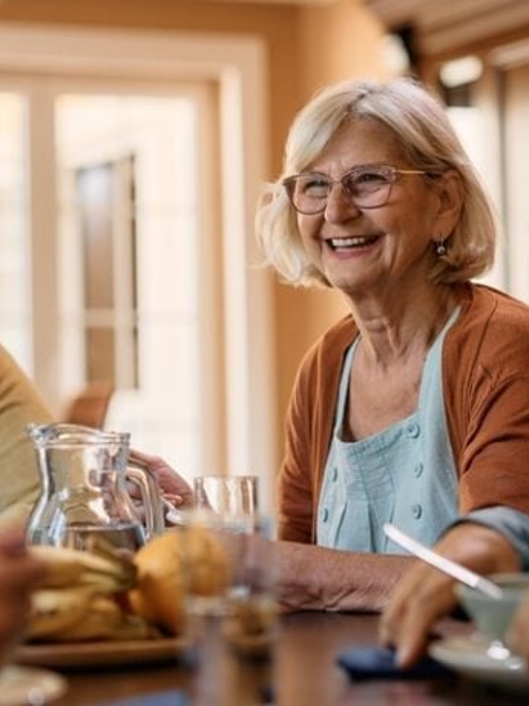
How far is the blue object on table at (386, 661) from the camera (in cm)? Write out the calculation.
Opposite edges: (338, 667), (446, 668)
Real size: about 8.2 cm
Size in the image = sqrt((446 - 338)^2 + (668 - 667)^2) = 108 px
Focal length: about 1630 px
Depth = focal length * real size / size in the image = 1630 * 8.2 / 108 = 123.8 cm
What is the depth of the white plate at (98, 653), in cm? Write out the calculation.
Opposite edges: (13, 658), (182, 651)
Real size: about 13.7 cm
Size in the image = sqrt((182 - 13)^2 + (658 - 651)^2) = 169 px
Depth = focal length * real size / size in the image = 1630 * 13.7 / 169 = 132.1 cm
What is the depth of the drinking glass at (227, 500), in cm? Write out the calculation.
Opposite edges: (196, 498), (260, 498)
Real size: about 6.0 cm
Size in the image = 260 - 196 = 64 px
Depth = focal length * real size / size in the image = 1630 * 6.0 / 64 = 152.8 cm
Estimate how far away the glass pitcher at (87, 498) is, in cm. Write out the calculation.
Opposite edges: (29, 520), (163, 520)
Real size: about 13.5 cm
Size in the image = 163 - 29 = 134 px
Depth = focal length * real size / size in the image = 1630 * 13.5 / 134 = 164.2 cm
